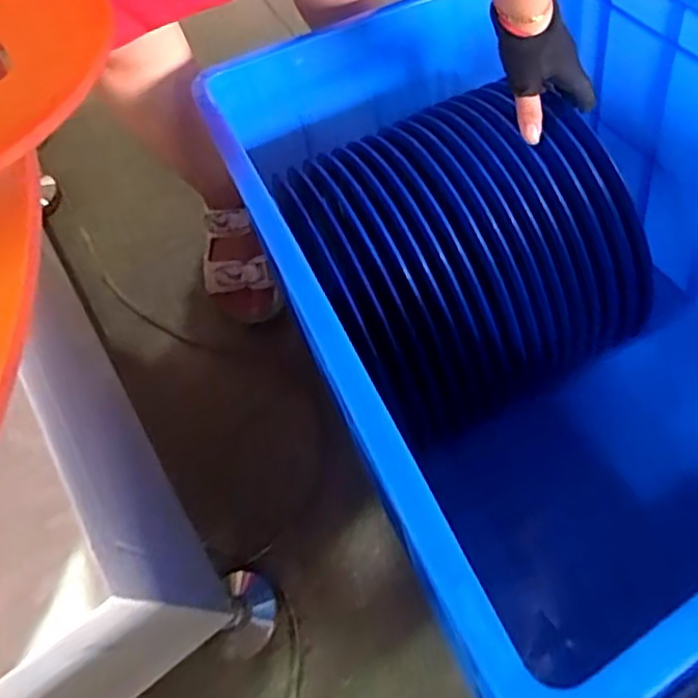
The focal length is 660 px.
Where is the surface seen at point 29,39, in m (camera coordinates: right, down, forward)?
(-0.217, -0.213, 0.445)

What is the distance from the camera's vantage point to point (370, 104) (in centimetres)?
72.2

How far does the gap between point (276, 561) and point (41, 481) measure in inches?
15.34

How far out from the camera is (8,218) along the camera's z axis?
1.421 ft

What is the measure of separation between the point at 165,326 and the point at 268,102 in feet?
1.256

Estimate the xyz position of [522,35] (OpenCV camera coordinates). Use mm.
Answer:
(142, -257, 487)

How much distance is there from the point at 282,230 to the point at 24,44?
0.701 feet

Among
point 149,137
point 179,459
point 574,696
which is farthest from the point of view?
point 179,459

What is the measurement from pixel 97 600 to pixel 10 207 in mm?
235

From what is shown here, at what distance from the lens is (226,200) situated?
880 millimetres

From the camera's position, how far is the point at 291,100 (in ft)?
2.211

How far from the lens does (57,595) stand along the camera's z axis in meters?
0.449

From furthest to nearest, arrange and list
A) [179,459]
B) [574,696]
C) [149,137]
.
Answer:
[179,459]
[149,137]
[574,696]

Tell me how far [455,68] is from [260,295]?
0.388 metres

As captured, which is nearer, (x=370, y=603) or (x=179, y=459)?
(x=370, y=603)

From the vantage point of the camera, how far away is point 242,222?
86.7 centimetres

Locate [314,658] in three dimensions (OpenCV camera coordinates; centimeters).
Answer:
(-2.5, 29.4, 78.6)

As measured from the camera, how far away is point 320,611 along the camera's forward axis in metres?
0.797

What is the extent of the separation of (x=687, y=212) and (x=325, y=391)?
491mm

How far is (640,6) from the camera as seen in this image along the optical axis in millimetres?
610

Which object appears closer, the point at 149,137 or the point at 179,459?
the point at 149,137

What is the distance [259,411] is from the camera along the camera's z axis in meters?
0.888
